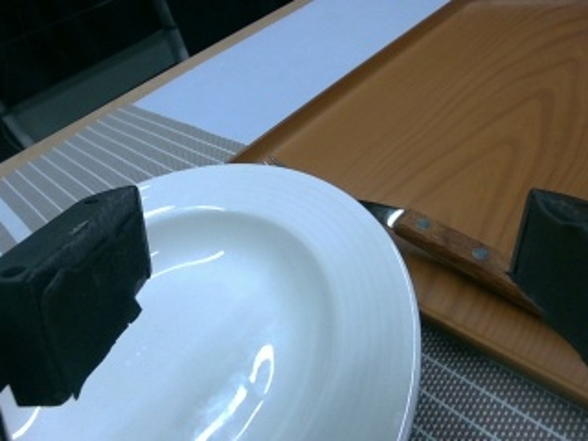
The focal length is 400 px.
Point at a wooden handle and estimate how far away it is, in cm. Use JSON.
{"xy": [451, 247], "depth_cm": 16.7}
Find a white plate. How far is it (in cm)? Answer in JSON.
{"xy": [267, 353], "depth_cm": 16.5}
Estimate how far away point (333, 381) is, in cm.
13.4
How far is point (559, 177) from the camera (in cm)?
20.5
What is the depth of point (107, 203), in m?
0.081
